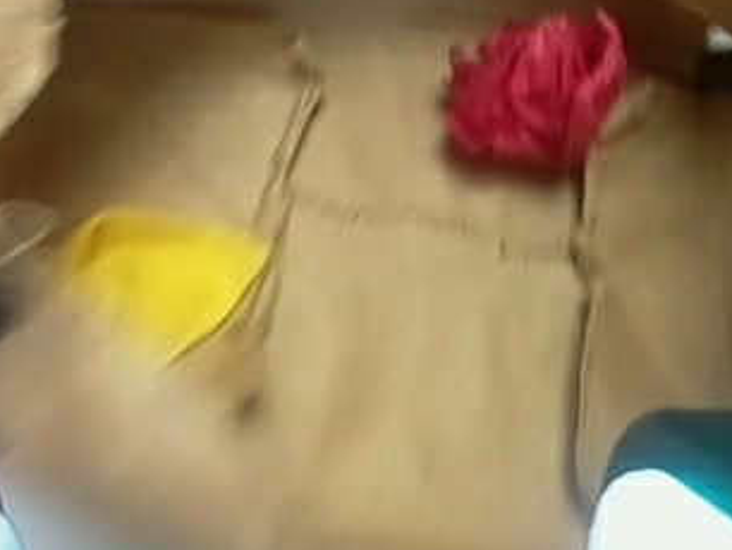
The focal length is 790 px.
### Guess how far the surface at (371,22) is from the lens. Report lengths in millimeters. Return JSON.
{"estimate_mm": 292}

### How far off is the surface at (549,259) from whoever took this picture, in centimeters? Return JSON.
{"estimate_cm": 28.2}

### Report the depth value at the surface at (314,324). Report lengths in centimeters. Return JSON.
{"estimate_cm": 26.3}

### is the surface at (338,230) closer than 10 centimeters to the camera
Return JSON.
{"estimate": false}

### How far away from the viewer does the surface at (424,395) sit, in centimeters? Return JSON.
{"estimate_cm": 26.3}

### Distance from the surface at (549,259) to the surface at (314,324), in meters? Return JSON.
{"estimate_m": 0.085}

